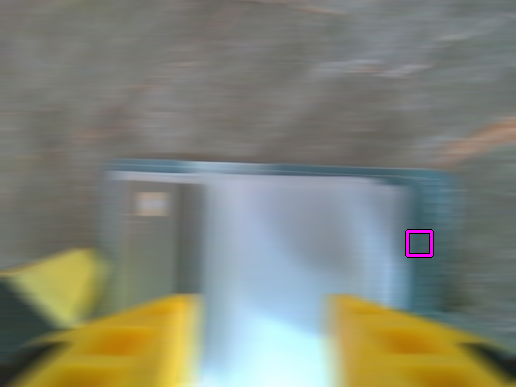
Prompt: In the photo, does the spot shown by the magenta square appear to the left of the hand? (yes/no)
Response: no

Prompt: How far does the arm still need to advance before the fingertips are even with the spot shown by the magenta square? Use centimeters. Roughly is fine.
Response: 1

